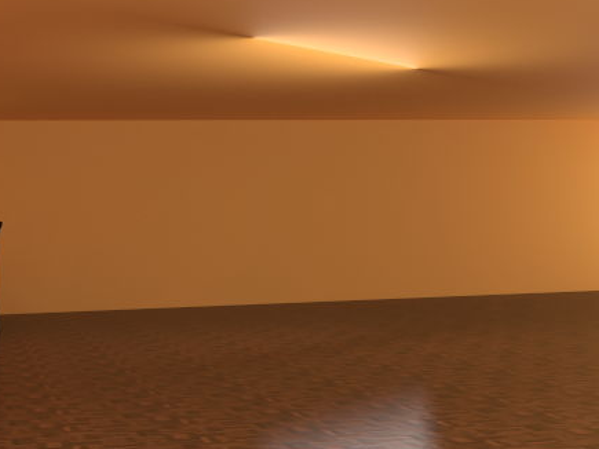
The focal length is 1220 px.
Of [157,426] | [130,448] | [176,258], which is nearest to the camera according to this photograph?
[130,448]

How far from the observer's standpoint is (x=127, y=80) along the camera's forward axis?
26.8 ft

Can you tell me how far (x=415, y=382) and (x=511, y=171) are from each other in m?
6.93

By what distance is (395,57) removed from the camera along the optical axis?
7373 mm

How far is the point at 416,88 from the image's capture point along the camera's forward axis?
911 centimetres

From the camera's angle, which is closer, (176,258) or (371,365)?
(371,365)

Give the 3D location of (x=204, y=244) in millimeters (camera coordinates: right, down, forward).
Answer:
(-875, 183, 11246)

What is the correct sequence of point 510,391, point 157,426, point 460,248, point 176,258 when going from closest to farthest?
point 157,426
point 510,391
point 176,258
point 460,248

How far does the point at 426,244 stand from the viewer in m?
11.8

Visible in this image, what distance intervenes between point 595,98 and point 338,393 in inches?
229

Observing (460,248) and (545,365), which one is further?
(460,248)

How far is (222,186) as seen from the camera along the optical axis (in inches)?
445

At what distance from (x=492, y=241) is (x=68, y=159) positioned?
13.7 ft

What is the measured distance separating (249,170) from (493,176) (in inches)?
96.5

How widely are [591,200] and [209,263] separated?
393 centimetres

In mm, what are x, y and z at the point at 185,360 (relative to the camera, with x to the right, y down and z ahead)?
(-614, 728, 6572)

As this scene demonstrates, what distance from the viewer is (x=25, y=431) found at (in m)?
4.30

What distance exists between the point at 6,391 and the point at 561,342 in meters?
3.26

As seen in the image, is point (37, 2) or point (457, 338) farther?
point (457, 338)

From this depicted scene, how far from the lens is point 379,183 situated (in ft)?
38.3

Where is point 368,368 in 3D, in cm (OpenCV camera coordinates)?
(34, 70, 598)

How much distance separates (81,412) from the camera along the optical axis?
4.73 metres

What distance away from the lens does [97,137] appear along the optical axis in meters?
11.0
